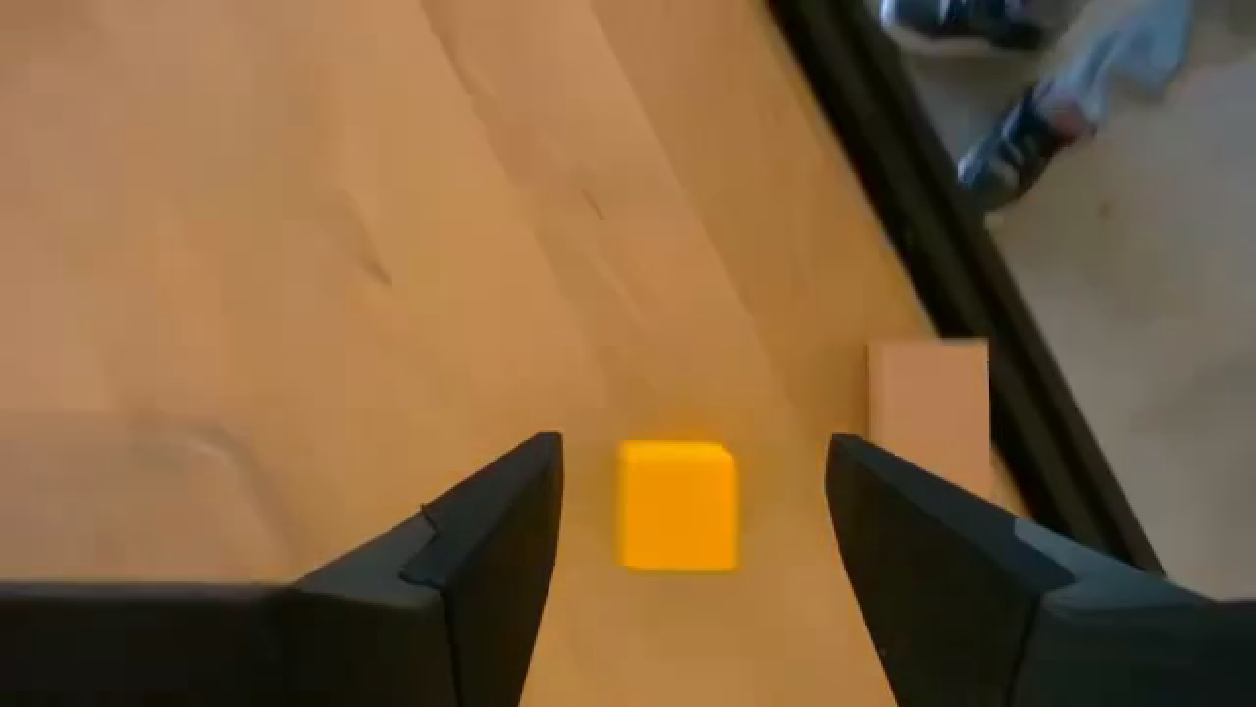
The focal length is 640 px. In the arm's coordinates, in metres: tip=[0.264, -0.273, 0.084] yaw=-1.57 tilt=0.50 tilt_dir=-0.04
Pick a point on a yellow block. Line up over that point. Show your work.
Yellow block: at (681, 503)
Where the gripper would land: (664, 465)
Error right in the image ≈ 0.005 m
Error up in the image ≈ -0.011 m
Image right, in the arm's axes = (cos(yaw), sin(yaw)) = (cos(-1.57), sin(-1.57)) = (0.001, -1.000)
Image up, in the arm's axes = (-sin(yaw), cos(yaw)) = (1.000, 0.001)
Move = error right × image right + error up × image up = 0.005 × (0.001, -1.000) + (-0.011) × (1.000, 0.001) = (-0.011, -0.005) m
New position = tip + move = (0.264, -0.273) + (-0.011, -0.005) = (0.253, -0.278) m
Distance to move = √((-0.011)² + (-0.005)²) = 0.012 m
Lined up already (within 0.02 m)? 0.012 < 0.02, so yes
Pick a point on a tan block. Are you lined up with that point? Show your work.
Tan block: at (931, 403)
Where the gripper would land: (664, 465)
Error right in the image ≈ 0.085 m
Error up in the image ≈ 0.019 m
Image right, in the arm's axes = (cos(yaw), sin(yaw)) = (cos(-1.57), sin(-1.57)) = (0.001, -1.000)
Image up, in the arm's axes = (-sin(yaw), cos(yaw)) = (1.000, 0.001)
Move = error right × image right + error up × image up = 0.085 × (0.001, -1.000) + 0.019 × (1.000, 0.001) = (0.019, -0.085) m
New position = tip + move = (0.264, -0.273) + (0.019, -0.085) = (0.283, -0.358) m
Distance to move = √(0.019² + (-0.085)²) = 0.087 m
Lined up (within 0.02 m)? 0.087 ≥ 0.02, so no
